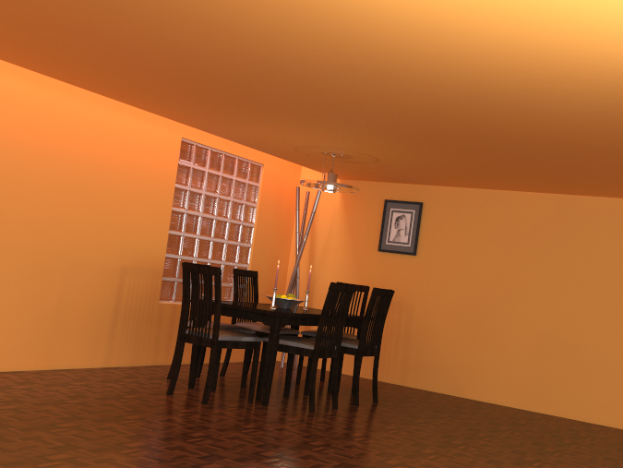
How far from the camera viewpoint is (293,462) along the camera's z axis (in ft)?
11.8

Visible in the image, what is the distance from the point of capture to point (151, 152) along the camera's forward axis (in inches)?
234

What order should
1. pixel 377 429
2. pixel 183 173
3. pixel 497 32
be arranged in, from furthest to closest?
pixel 183 173 > pixel 377 429 > pixel 497 32

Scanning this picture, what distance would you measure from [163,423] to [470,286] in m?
3.31

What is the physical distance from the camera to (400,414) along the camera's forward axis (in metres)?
5.31

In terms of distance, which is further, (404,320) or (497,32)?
(404,320)

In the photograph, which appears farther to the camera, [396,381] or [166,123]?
[396,381]

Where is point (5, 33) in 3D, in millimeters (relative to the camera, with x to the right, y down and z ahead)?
(-1364, -891, 3772)

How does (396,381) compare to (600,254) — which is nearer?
(600,254)

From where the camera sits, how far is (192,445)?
3666mm

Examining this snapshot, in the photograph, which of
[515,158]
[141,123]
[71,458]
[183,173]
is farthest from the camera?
[183,173]

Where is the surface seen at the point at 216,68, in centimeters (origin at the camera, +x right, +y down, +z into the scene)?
(-44, -76, 385)

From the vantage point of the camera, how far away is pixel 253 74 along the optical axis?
152 inches

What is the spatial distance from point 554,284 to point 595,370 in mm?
725

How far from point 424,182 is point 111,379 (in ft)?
9.91

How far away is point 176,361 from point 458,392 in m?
2.64

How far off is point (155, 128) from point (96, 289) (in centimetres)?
123

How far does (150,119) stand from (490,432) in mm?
3171

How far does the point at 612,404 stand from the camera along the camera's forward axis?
5.95 meters

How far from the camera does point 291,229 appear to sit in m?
7.56

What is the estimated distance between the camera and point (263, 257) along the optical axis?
285 inches

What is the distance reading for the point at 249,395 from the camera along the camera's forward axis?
506 cm

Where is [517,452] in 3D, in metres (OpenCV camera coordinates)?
(1.14, 1.22, 4.45)
